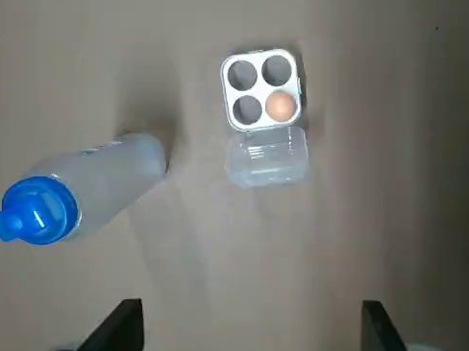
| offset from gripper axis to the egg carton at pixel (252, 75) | Left by 3 cm / up by 16 cm |
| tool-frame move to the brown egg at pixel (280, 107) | Right by 1 cm / up by 11 cm / forward by 34 cm |
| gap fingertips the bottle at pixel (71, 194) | 26 cm |
